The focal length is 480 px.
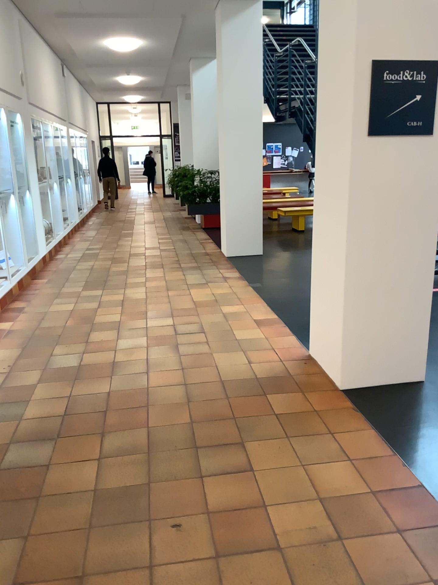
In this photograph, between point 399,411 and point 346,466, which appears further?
point 399,411

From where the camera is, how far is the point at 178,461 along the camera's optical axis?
8.10ft

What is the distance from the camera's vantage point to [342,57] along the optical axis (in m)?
2.81

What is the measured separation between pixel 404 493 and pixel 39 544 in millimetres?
1588

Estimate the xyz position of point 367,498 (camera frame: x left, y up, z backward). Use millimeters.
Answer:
(-668, -947, -2160)

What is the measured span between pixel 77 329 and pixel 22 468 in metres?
2.14

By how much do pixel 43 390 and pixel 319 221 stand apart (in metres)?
2.20

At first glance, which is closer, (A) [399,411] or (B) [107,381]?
(A) [399,411]

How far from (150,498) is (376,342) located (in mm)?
1745

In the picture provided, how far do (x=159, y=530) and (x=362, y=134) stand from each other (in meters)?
2.31

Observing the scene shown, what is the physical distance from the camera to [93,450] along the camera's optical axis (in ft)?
8.46

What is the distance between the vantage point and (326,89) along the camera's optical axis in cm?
295

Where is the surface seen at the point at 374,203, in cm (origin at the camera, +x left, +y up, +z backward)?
(-94, 50, -290)

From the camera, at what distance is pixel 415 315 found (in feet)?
10.3

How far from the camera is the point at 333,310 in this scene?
3273mm

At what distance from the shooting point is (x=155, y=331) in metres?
4.33

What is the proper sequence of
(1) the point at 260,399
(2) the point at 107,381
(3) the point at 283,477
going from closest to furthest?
(3) the point at 283,477 < (1) the point at 260,399 < (2) the point at 107,381

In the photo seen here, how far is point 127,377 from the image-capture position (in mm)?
3436

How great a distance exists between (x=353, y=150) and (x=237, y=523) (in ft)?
6.81

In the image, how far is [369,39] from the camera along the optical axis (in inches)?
107

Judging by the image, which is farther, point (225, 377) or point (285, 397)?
point (225, 377)

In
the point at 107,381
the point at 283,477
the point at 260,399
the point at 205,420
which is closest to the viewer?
the point at 283,477

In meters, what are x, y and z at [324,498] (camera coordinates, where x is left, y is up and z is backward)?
(-0.48, -0.95, -2.17)
